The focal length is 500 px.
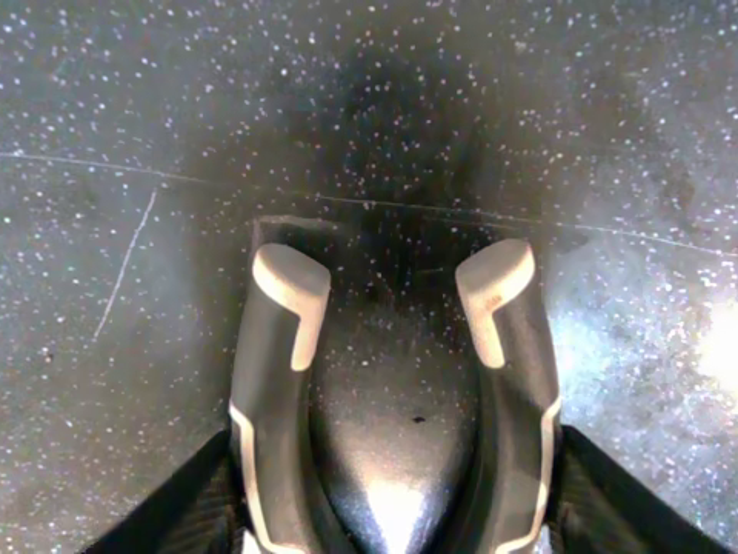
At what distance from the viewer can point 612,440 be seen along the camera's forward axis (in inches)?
3.83

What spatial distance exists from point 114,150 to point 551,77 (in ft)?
0.23

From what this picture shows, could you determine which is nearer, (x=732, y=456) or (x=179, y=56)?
(x=179, y=56)

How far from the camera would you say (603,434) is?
0.10m

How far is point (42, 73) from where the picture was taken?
7.6cm

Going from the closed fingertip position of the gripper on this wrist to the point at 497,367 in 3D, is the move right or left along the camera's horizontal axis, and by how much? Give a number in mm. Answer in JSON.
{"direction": "right", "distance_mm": 18}

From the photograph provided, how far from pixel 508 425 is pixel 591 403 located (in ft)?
0.08

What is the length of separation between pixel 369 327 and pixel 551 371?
0.03 meters

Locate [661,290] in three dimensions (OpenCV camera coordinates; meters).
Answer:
(0.053, 0.002, 0.088)

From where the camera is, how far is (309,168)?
0.08m

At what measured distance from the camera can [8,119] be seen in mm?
78

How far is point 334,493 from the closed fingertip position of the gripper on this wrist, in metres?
0.01

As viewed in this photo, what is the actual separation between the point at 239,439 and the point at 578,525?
53 millimetres

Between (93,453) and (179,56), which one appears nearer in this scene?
(179,56)

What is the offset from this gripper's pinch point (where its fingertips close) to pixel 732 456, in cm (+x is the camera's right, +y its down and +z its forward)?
(7.1, 0.1, 0.2)

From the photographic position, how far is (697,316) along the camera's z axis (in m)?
0.09

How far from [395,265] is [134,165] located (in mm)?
45

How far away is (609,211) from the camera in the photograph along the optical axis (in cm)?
8.3

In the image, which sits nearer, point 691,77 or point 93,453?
point 691,77

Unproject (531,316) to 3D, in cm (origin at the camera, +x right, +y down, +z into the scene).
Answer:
(2.6, 0.6, 7.8)

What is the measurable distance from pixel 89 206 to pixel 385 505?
0.257 feet

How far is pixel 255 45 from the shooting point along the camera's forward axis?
75 millimetres

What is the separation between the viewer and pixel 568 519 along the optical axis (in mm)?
70

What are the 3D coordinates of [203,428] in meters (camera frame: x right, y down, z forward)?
(-0.031, 0.029, 0.096)
